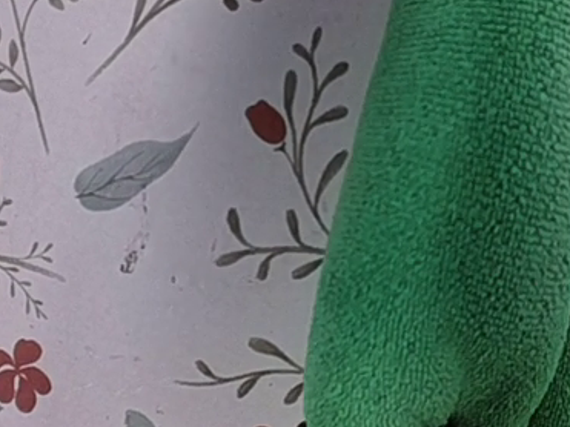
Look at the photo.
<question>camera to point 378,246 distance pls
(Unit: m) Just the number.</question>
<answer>0.083</answer>
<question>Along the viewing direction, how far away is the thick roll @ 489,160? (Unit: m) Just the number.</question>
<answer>0.076</answer>
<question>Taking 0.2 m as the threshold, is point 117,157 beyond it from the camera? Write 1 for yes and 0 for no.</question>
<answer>0</answer>
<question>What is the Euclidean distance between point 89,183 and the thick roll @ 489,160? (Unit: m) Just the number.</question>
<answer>0.086</answer>
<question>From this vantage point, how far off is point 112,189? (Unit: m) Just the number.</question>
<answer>0.115</answer>
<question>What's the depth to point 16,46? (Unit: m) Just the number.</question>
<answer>0.116</answer>
